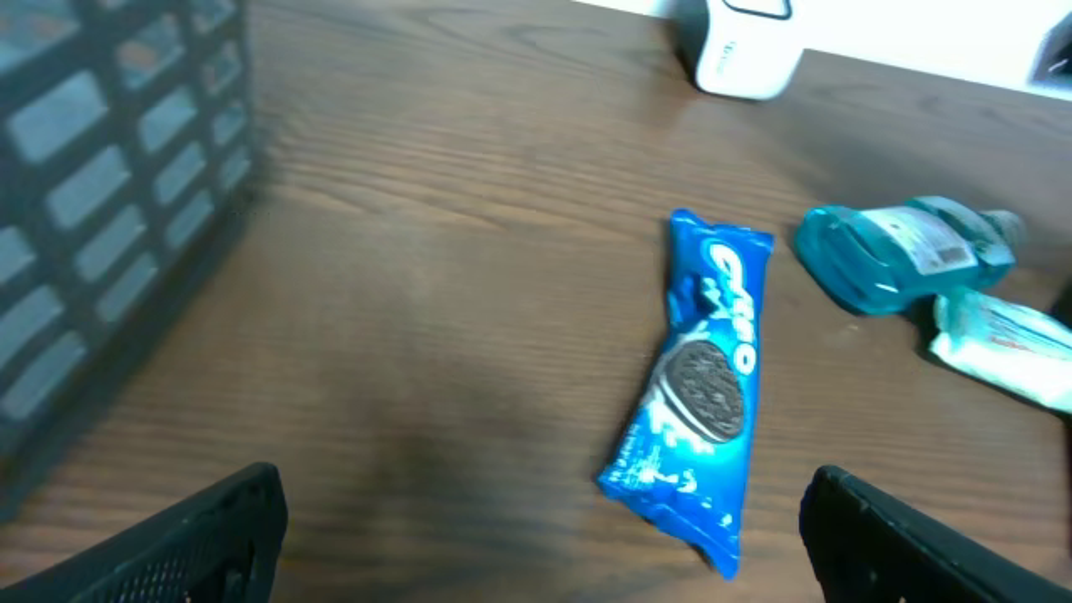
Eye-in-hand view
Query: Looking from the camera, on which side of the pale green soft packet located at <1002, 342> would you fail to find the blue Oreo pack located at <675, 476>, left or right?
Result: right
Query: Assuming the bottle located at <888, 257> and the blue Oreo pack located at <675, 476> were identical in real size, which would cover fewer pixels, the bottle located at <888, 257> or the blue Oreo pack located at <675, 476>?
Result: the bottle
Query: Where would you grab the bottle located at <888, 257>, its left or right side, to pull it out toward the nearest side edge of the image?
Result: right
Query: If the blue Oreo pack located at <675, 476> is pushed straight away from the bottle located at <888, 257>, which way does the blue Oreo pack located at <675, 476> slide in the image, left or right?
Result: left
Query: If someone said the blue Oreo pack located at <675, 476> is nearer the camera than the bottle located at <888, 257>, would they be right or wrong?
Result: right
